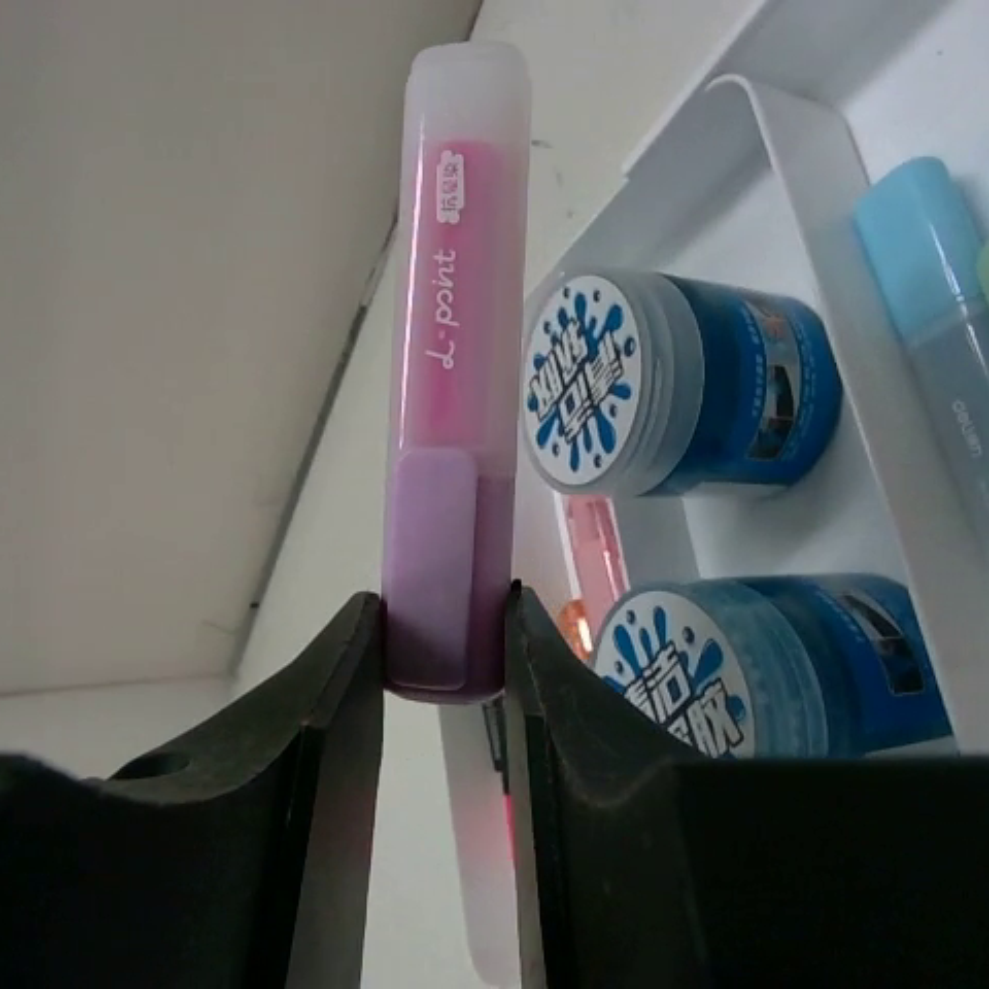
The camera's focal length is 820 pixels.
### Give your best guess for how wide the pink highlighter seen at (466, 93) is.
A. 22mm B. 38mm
A

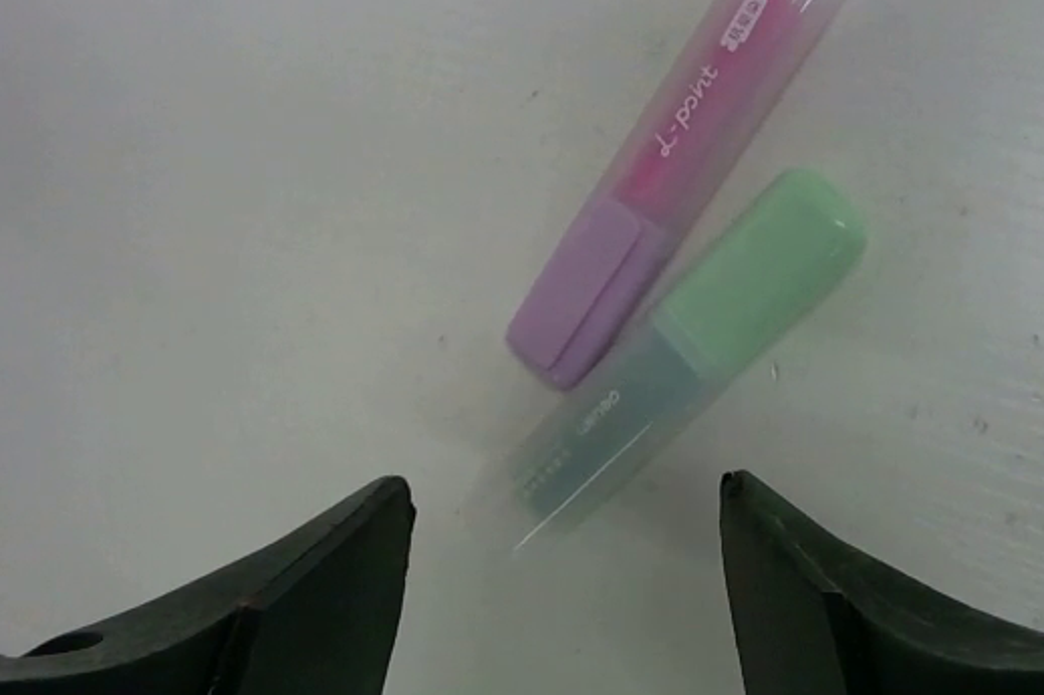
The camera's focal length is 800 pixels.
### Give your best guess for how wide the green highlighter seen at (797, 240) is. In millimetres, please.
23mm

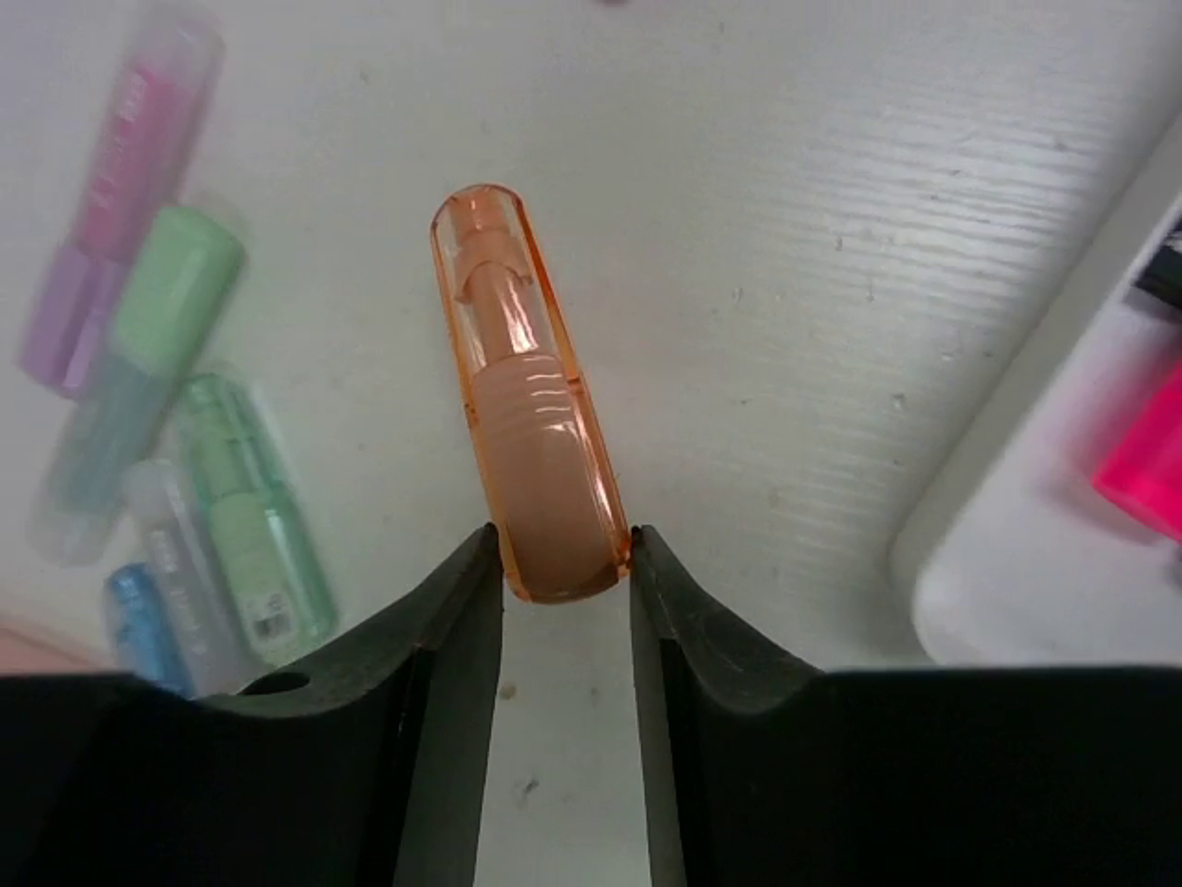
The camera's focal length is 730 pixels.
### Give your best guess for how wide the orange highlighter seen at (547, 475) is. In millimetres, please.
24mm

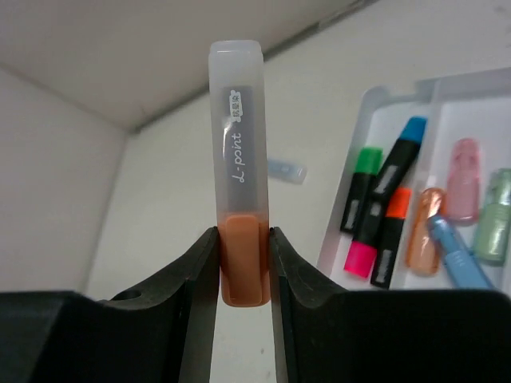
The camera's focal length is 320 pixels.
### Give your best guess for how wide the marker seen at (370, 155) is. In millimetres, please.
22mm

